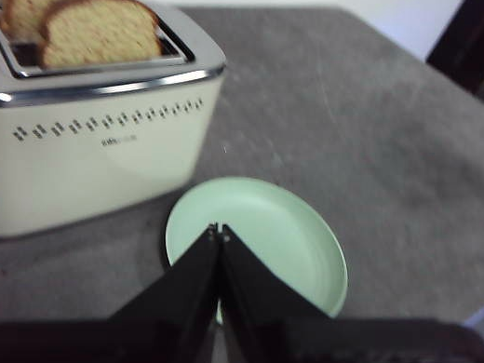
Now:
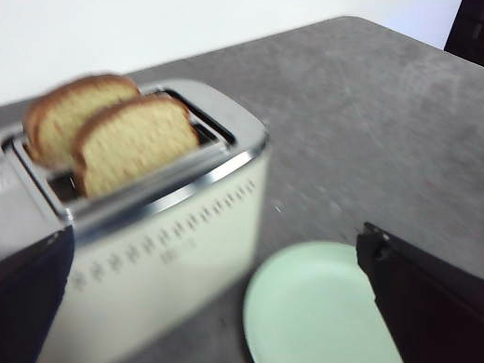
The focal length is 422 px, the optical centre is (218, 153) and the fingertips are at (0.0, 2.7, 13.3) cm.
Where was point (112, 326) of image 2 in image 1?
[44, 193]
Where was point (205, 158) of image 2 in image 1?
[162, 65]
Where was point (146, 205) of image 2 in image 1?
[97, 88]
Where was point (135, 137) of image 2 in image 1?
[101, 29]
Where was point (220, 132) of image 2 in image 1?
[182, 49]
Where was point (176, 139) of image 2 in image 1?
[139, 43]
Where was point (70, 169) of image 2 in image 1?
[33, 43]
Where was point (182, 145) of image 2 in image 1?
[144, 51]
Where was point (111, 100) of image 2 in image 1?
out of view
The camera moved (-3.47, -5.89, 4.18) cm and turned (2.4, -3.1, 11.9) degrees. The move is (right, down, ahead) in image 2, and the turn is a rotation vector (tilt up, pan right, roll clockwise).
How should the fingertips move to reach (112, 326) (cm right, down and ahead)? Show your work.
In image 1: (44, 193)
Lens distortion: small
Corrected for the turn = (44, 193) rotated by (-2.4, 3.1, -11.9) degrees = (83, 242)
Parallax in y = 242 - 326 = -84 px
Pixels from centre = 242 - 153 = 89 px
Depth = (focal length · move down - pixels from centre · move ahead) / parallax = (422 · (-5.89) - 89 · 4.18) / (-84) = (-2485.58 - 372.02) / (-84) = -2857.6 / (-84) = 34.0 cm
Right of the camera = (x - centre x) · depth / focal length = (112 - 218) · 34.0 / 422 = -8.5 cm
Down from the camera = (y - centre y) · depth / focal length = (326 - 153) · 34.0 / 422 = 13.9 cm
From the fingertips = (right, down, depth) - fingertips = (-8.5, 13.9, 34.0) - (0.0, 2.7, 13.3) = (-8.5, 11.2, 20.7) cm
Between the fingers? no
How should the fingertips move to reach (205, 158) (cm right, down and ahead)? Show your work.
In image 1: (162, 65)
Lens distortion: small
Corrected for the turn = (162, 65) rotated by (-2.4, 3.1, -11.9) degrees = (170, 95)
Parallax in y = 95 - 158 = -63 px
Pixels from centre = 95 - 153 = -58 px
Depth = (focal length · move down - pixels from centre · move ahead) / parallax = (422 · (-5.89) - (-58) · 4.18) / (-63) = (-2485.58 - (-242.44)) / (-63) = -2243.14 / (-63) = 35.6 cm
Right of the camera = (x - centre x) · depth / focal length = (205 - 218) · 35.6 / 422 = -1.1 cm
Down from the camera = (y - centre y) · depth / focal length = (158 - 153) · 35.6 / 422 = 0.4 cm
From the fingertips = (right, down, depth) - fingertips = (-1.1, 0.4, 35.6) - (0.0, 2.7, 13.3) = (-1.1, -2.3, 22.3) cm
Between the fingers? no
